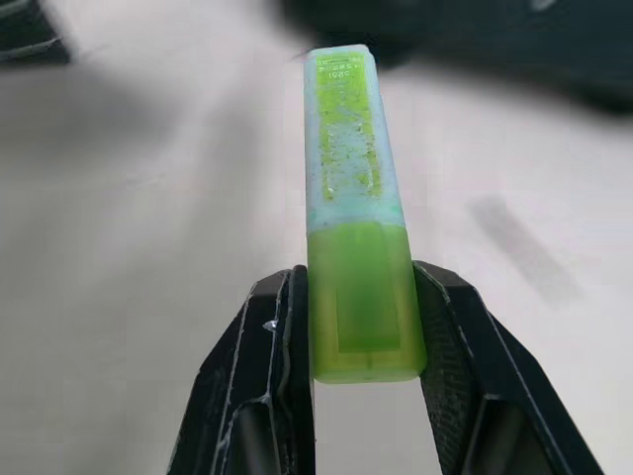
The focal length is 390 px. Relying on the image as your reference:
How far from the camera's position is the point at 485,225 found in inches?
8.11

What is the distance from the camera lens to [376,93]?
11.6 centimetres

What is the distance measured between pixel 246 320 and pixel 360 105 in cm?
7.2

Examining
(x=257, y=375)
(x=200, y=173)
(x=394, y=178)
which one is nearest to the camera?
(x=257, y=375)

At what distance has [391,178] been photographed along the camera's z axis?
0.099 metres

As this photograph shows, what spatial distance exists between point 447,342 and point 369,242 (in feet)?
0.093

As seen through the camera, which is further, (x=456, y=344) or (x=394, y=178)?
(x=394, y=178)

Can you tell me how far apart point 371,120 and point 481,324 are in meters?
0.065

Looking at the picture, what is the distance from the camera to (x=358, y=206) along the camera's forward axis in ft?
0.306

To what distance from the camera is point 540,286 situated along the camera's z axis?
7.50 inches

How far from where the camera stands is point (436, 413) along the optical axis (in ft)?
0.243

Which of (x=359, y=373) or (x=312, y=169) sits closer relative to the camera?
(x=359, y=373)

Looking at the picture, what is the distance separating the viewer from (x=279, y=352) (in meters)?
0.065

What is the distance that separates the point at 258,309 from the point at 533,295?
0.536 feet

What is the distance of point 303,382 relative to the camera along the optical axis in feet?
0.205

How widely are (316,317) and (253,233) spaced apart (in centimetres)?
10.1

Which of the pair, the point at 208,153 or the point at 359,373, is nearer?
the point at 359,373

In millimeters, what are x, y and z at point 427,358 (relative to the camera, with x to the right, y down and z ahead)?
(24, 24, 79)

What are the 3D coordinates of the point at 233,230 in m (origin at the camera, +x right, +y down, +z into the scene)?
(-0.034, -0.004, 0.175)

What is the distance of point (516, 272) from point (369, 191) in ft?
0.438

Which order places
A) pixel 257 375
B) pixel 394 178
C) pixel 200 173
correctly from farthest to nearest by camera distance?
pixel 200 173
pixel 394 178
pixel 257 375

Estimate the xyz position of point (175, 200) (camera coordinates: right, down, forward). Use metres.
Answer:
(-0.062, -0.018, 0.178)

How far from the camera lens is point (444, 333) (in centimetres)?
7.0
